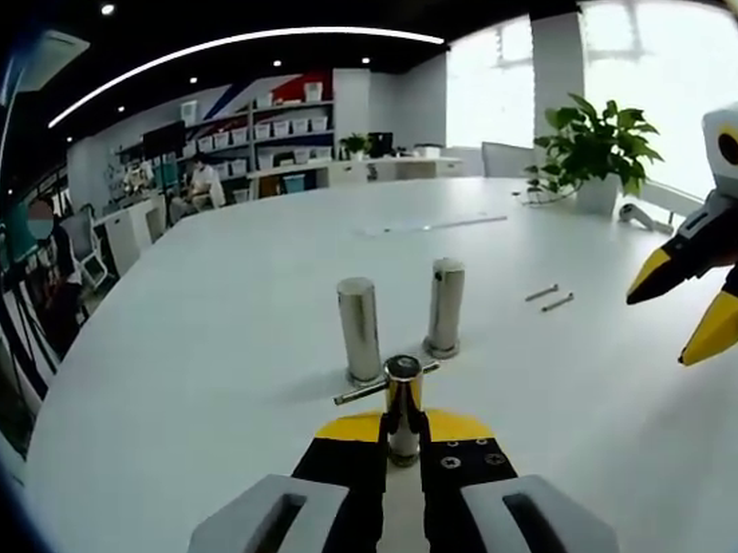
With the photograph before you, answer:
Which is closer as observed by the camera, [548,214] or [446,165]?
[548,214]

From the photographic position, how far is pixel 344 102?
4738 millimetres

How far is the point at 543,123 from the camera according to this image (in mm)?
2214

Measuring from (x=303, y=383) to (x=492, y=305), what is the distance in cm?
17.0

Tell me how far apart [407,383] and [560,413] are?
10.9 centimetres

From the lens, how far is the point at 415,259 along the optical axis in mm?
338

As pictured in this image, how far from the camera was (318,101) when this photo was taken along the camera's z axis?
4.48m

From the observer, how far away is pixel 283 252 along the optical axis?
0.39m

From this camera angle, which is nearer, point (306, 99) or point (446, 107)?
point (446, 107)

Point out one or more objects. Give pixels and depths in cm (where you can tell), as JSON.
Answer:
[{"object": "cotter pin", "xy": [363, 391]}, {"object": "short metal pin", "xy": [405, 391], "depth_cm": 9.5}]

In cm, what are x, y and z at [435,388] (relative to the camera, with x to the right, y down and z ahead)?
(3.9, 6.7, 15.7)

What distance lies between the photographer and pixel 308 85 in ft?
14.12

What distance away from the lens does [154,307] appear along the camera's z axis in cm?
26.9

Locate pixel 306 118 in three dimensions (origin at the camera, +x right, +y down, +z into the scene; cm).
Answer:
(-122.6, -293.1, 461.8)

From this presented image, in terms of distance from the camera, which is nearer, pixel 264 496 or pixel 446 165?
pixel 264 496

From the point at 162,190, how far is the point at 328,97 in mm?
3532

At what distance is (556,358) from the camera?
0.16 metres

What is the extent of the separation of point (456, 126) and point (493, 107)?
863 mm
